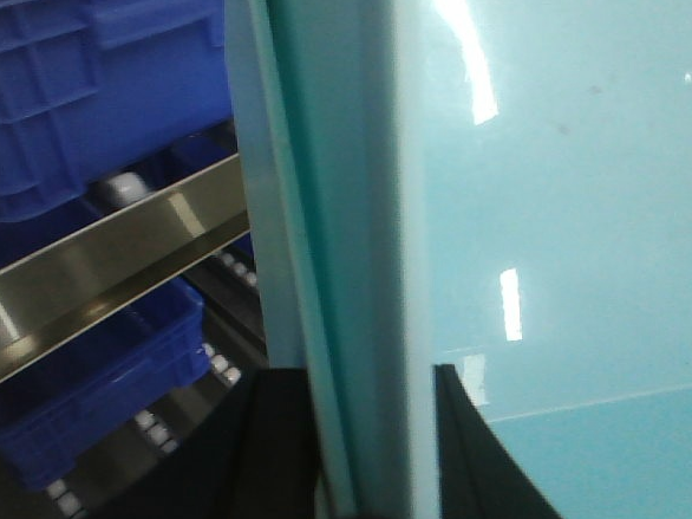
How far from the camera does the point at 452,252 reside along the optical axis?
172 millimetres

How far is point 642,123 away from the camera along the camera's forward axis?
19.5cm

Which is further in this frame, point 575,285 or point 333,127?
point 575,285

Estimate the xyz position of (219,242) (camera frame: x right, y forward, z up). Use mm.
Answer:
(-118, 541, 15)

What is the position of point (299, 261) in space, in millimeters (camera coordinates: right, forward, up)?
(-8, 102, 0)

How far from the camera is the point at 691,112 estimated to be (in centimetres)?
20.4

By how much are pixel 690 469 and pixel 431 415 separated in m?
0.179

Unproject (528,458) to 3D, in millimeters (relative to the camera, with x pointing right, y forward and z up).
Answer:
(63, 206, -68)

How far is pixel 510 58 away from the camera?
0.163m

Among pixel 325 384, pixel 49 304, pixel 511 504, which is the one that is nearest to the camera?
pixel 511 504

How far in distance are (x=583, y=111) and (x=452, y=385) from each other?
12.3cm

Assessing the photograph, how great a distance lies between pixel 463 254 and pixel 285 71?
0.085 metres

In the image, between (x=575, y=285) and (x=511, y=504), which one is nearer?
(x=511, y=504)

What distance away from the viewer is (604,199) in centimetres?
19.2

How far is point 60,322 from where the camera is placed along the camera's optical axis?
17.96 inches

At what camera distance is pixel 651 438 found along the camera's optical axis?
21.2cm

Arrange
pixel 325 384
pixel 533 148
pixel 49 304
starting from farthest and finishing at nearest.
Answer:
pixel 49 304, pixel 533 148, pixel 325 384

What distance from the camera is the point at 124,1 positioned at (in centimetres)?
39.6

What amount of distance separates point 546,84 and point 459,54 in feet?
0.108

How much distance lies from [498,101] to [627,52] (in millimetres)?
56

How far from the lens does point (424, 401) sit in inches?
3.09

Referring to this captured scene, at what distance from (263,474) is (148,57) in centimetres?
43.8

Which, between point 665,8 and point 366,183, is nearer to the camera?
point 366,183
